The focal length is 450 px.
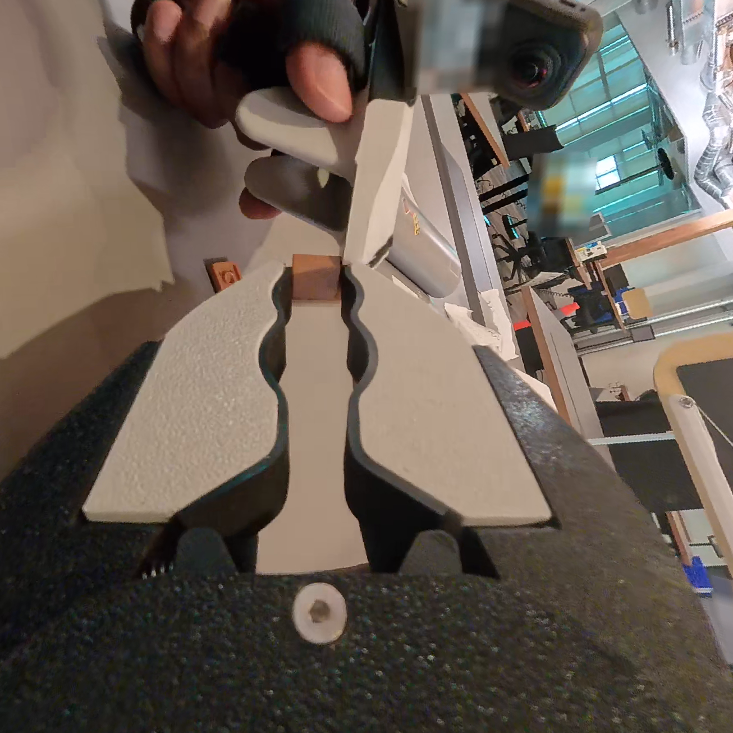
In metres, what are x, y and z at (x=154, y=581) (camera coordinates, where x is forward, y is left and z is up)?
(0.054, 0.025, -0.024)

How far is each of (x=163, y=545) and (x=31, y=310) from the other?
0.106 metres

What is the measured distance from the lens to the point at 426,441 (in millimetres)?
78

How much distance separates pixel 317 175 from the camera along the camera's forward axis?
7.03 inches

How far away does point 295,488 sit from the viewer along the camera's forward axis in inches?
8.29

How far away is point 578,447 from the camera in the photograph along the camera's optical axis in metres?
0.081

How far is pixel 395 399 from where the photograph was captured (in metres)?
0.084

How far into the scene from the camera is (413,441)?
0.078m

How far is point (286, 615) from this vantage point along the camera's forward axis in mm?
53

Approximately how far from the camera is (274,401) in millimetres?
81

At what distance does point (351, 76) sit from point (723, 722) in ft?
0.535

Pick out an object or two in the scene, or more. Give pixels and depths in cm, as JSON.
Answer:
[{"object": "small brown block", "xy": [316, 276], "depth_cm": 14.0}]

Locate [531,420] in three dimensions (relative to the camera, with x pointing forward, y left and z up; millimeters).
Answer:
(84, -28, -8)

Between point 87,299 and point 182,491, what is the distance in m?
0.108

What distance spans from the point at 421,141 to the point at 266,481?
0.593m
